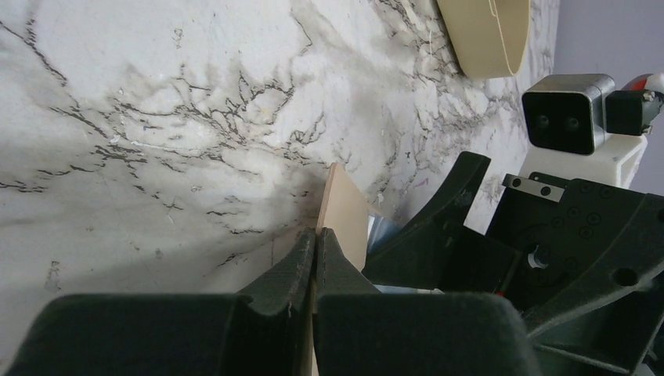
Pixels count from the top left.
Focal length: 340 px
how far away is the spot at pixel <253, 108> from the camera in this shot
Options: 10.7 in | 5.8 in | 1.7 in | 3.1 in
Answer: 5.8 in
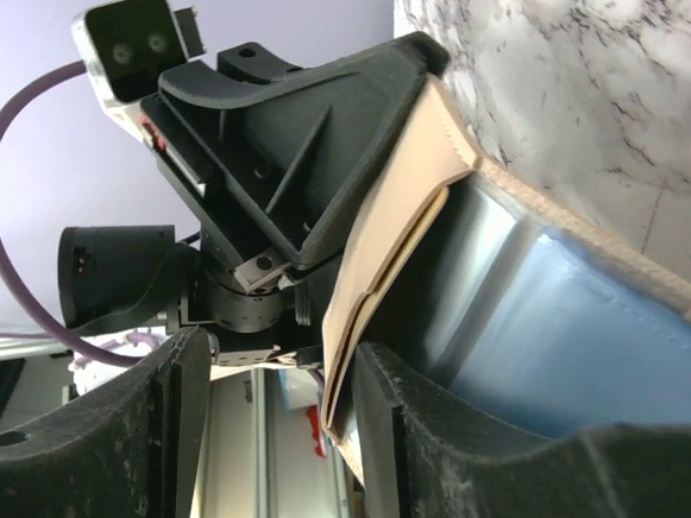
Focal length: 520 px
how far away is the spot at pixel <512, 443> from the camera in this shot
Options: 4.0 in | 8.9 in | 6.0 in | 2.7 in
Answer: 2.7 in
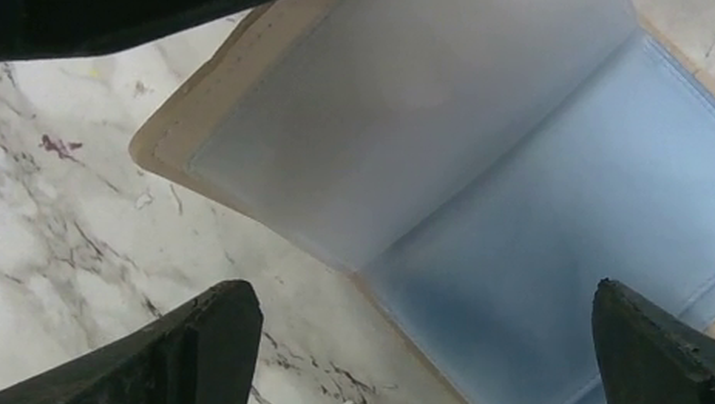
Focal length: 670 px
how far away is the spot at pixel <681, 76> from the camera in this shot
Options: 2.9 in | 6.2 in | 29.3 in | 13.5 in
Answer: 6.2 in
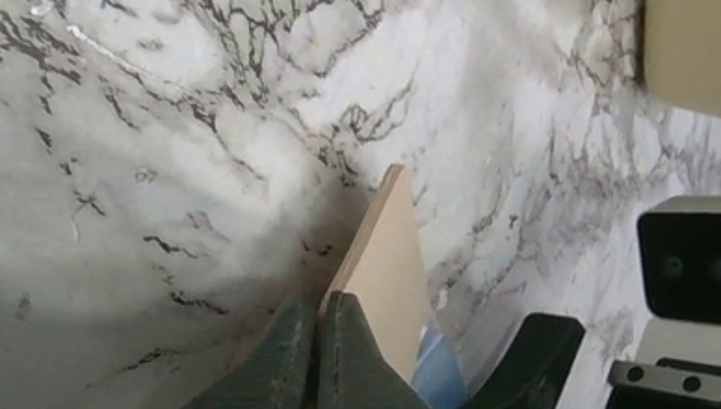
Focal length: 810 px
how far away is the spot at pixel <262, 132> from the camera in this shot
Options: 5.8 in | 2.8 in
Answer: 5.8 in
